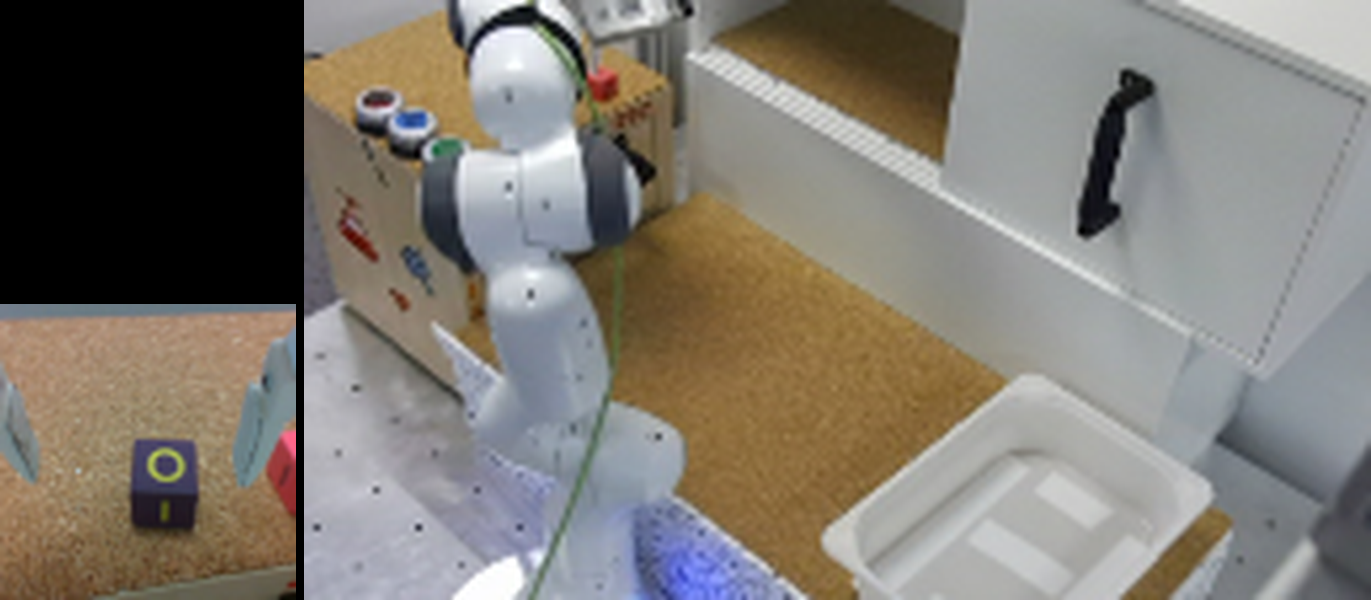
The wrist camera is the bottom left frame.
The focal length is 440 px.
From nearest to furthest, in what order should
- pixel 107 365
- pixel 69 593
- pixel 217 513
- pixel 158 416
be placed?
pixel 69 593 → pixel 217 513 → pixel 158 416 → pixel 107 365

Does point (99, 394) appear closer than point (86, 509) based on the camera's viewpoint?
No

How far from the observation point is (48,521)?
0.807 ft

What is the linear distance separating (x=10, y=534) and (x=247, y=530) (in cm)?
12.9

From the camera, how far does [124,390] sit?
31.3 centimetres

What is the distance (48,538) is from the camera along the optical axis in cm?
23.9

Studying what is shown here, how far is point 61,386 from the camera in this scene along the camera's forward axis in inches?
12.40

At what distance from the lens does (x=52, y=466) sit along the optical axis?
10.63 inches

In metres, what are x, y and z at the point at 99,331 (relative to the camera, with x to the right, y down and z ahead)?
(-0.038, -0.096, 0.356)

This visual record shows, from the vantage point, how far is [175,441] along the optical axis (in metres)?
0.240

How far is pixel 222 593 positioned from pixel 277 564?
37 mm

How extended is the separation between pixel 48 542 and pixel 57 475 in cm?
4.5

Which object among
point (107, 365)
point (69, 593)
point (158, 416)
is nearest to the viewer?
point (69, 593)

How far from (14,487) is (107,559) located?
0.072m

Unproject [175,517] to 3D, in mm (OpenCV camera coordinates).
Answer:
(15, 35, 235)

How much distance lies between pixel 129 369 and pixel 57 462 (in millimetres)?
96

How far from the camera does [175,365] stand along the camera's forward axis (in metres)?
0.331

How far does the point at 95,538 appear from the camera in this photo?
0.787 feet

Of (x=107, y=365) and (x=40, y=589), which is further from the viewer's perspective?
(x=107, y=365)

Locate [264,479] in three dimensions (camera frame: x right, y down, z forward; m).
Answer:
(0.070, 0.017, 0.267)

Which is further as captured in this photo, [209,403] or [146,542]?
[209,403]

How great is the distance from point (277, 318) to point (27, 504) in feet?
0.824

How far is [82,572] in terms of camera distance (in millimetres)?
228
